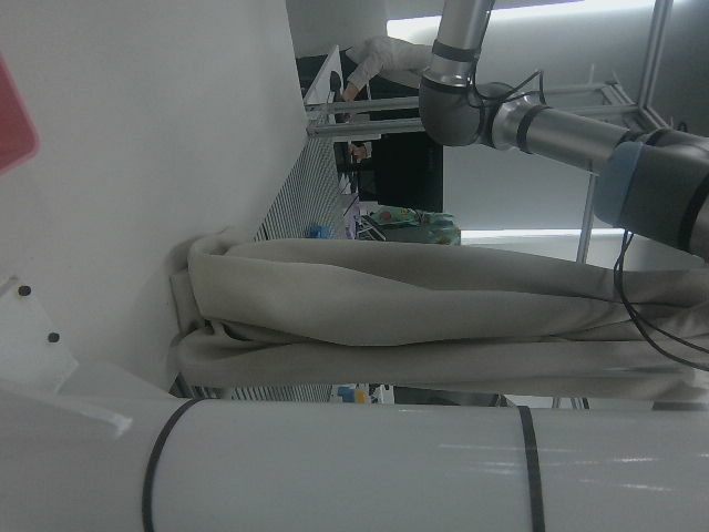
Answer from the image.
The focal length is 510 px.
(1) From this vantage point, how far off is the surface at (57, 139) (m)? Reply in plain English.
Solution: The z-distance from the camera to the surface at (57, 139) is 0.537 m.
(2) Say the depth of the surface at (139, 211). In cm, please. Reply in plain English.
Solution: The estimated depth of the surface at (139, 211) from the camera is 68.2 cm.
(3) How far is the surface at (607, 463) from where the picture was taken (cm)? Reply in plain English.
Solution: Looking through the camera, the surface at (607, 463) is about 31.9 cm away.
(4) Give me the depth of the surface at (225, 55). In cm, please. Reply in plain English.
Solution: The surface at (225, 55) sits 95.9 cm from the camera.
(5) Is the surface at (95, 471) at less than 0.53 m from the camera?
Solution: yes
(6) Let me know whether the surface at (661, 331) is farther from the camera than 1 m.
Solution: no
